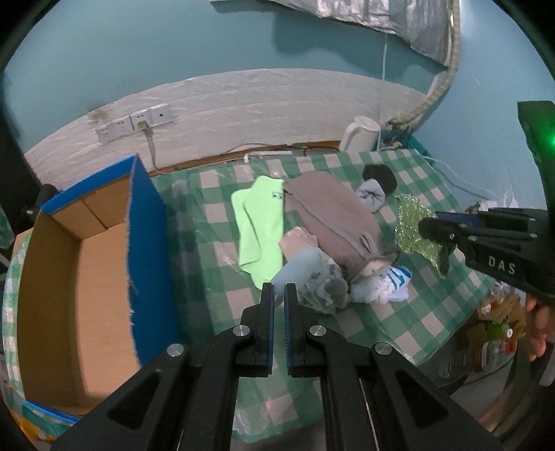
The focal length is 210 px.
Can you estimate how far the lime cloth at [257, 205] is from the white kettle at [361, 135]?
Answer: 0.690 meters
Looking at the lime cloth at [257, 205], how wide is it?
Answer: 0.064 meters
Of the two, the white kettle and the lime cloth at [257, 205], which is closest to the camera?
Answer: the lime cloth
